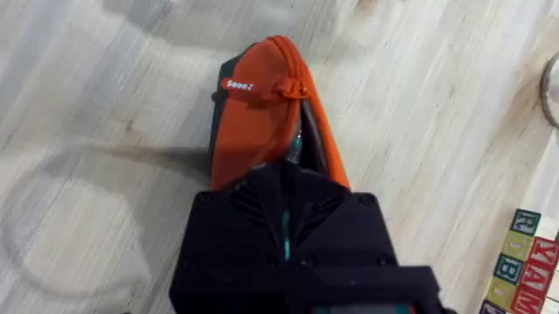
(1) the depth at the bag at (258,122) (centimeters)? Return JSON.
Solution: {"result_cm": 21.1}
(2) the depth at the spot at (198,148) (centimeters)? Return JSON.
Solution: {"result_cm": 26.6}
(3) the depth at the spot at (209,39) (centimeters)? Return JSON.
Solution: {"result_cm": 26.2}
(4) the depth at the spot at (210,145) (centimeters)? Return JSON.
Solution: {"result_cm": 26.7}
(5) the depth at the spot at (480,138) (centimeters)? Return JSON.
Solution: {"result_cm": 37.3}
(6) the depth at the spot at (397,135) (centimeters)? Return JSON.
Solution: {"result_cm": 33.3}
